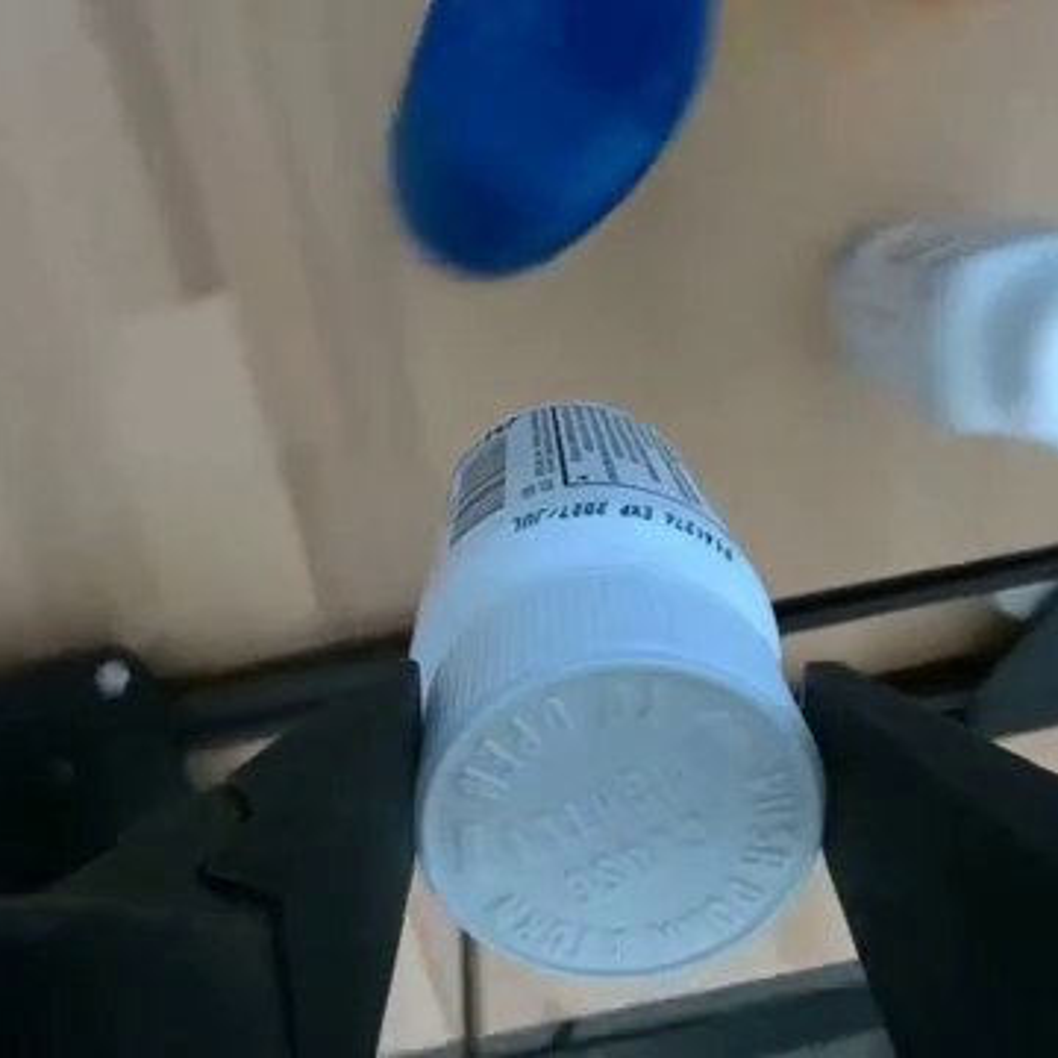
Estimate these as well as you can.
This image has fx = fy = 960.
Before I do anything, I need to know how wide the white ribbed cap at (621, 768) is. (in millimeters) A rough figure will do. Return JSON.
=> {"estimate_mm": 40}
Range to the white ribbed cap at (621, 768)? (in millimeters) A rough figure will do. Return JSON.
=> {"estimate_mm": 98}
